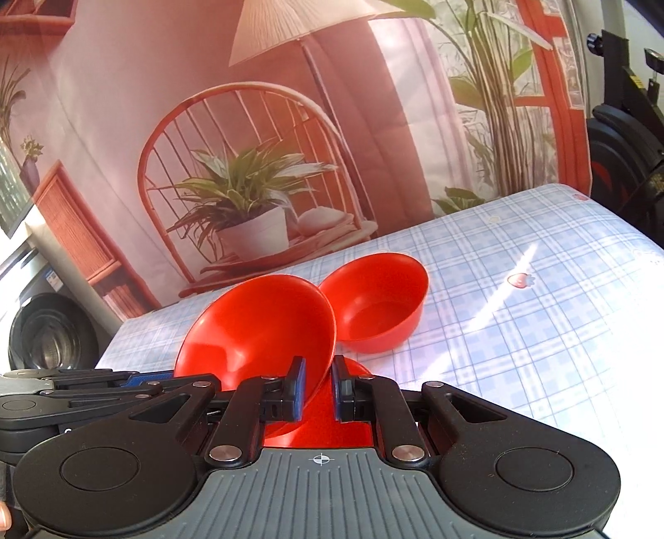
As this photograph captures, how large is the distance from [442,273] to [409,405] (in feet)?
0.914

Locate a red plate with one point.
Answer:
(315, 422)

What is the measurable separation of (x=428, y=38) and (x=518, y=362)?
47.2cm

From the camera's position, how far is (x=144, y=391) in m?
0.137

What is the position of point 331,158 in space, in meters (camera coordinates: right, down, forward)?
(0.023, -0.220, 0.491)

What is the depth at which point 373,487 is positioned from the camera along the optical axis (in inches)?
1.86

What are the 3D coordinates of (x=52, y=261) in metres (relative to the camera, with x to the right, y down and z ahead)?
(-1.269, -0.134, 1.077)

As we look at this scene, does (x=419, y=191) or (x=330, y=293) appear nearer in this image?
(x=330, y=293)

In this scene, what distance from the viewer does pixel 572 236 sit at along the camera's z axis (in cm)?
27.5

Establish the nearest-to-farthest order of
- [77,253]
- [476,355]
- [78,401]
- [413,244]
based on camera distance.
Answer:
1. [78,401]
2. [476,355]
3. [413,244]
4. [77,253]

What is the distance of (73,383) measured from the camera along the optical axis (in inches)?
5.78

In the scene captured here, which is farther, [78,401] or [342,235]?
[342,235]

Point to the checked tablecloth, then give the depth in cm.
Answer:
[539,331], 22.1 cm

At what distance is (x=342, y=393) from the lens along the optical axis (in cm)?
9.9

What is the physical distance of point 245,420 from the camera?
69 mm

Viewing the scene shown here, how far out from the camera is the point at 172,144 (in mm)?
467

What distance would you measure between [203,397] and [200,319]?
12.4 cm

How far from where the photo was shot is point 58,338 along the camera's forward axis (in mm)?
1093

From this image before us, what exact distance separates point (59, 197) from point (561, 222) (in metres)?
0.950
